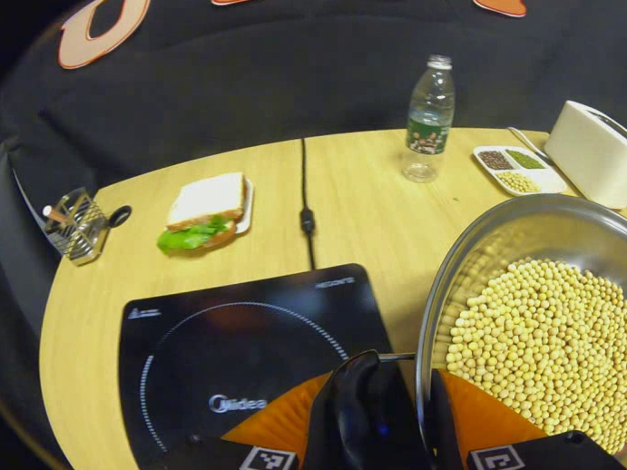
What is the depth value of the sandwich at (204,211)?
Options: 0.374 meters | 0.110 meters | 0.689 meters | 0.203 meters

0.374 meters

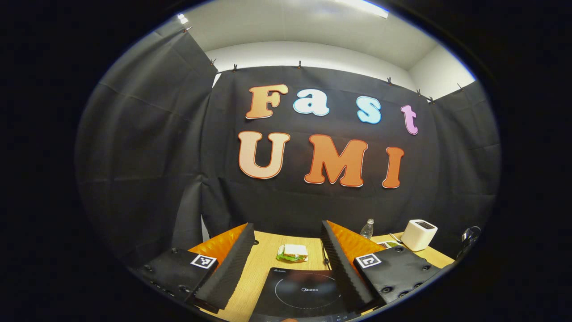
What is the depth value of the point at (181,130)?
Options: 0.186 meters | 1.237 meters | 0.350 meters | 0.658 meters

0.658 meters

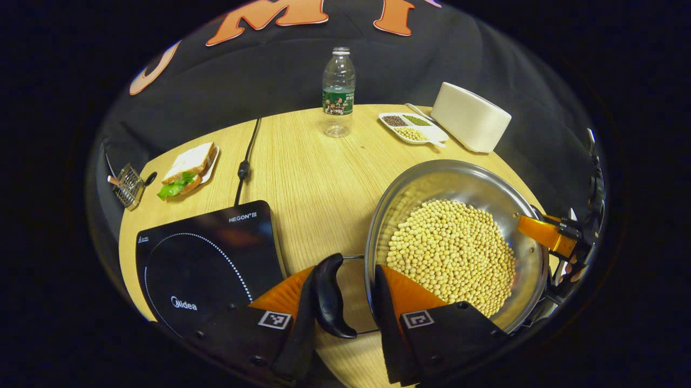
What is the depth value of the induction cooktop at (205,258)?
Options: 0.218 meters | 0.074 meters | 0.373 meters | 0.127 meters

0.127 meters

